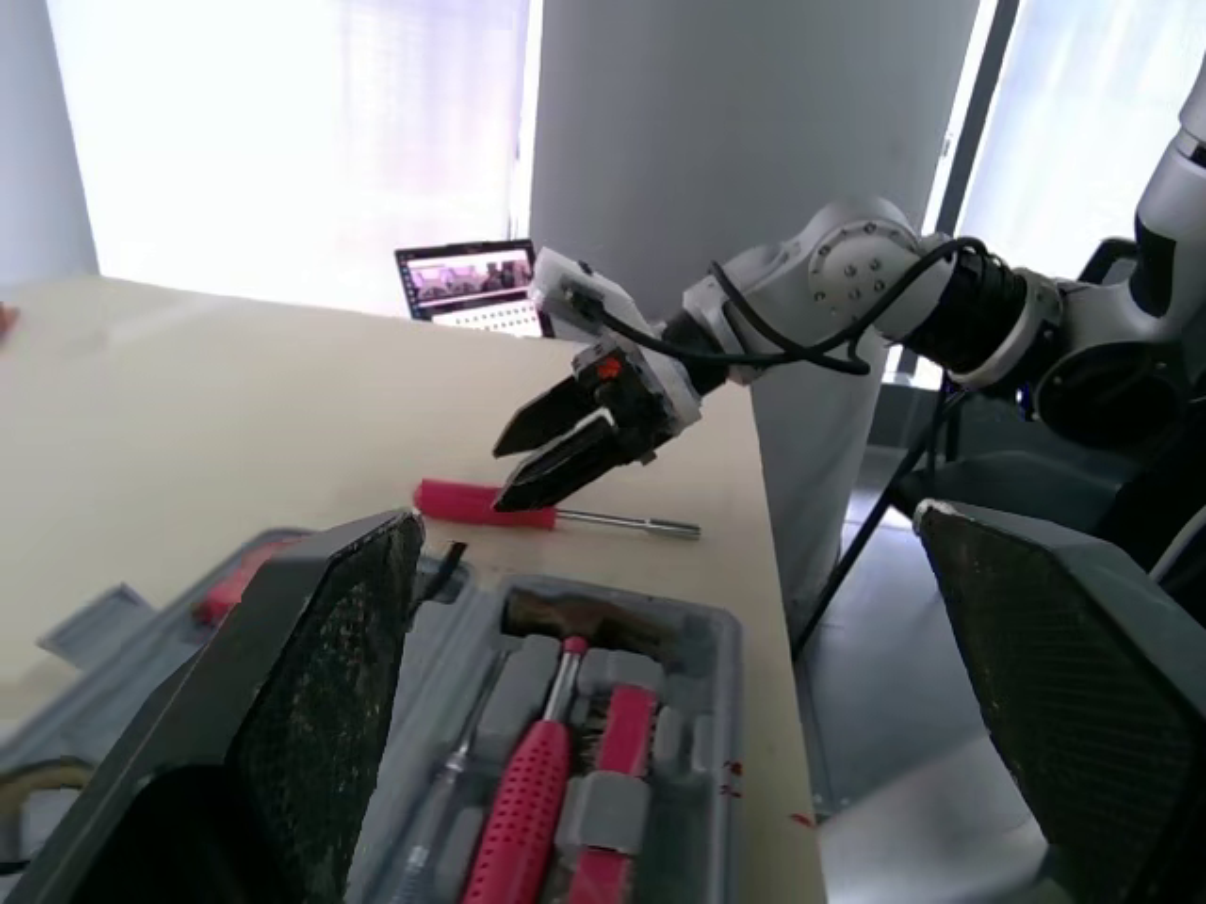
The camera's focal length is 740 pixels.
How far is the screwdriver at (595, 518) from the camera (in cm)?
42.9
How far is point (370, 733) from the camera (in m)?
0.081
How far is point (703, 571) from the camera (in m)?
0.402
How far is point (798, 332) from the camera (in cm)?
37.8
